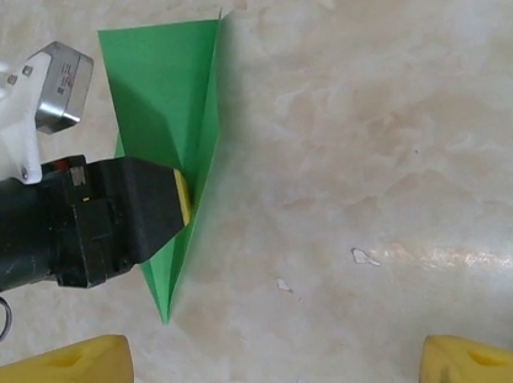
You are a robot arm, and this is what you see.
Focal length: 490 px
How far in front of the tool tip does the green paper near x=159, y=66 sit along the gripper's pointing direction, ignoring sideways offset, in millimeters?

240 mm

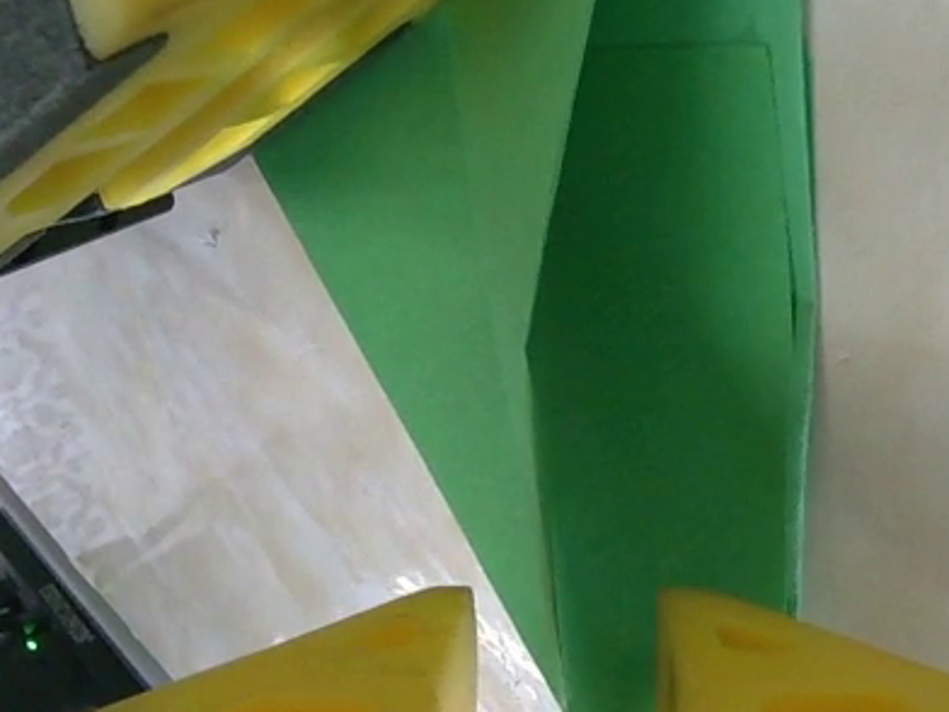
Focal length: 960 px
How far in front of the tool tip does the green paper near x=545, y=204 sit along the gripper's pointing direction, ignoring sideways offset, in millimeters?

23 mm

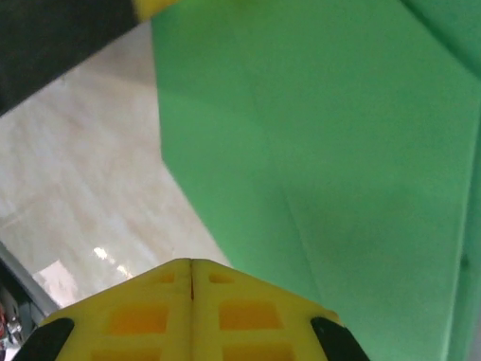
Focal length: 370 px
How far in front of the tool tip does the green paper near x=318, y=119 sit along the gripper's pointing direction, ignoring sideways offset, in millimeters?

18 mm

